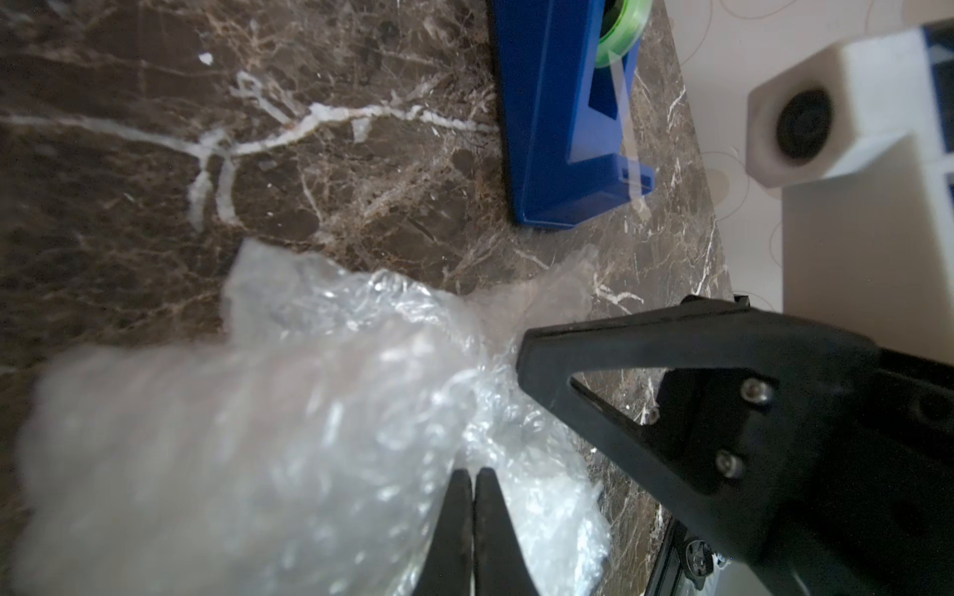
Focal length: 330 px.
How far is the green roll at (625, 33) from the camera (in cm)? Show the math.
Physical span ≈ 2.0 cm
Edge pixels: (601, 29), (640, 36)
Apparent span = √((640 − 601)² + (36 − 29)²) = 40 px
Depth = focal length × physical span / apparent span = 330 × 2.0 / 40 = 16.5 cm
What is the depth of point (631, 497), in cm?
27.7
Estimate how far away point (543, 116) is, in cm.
18.2
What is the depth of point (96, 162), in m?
0.10
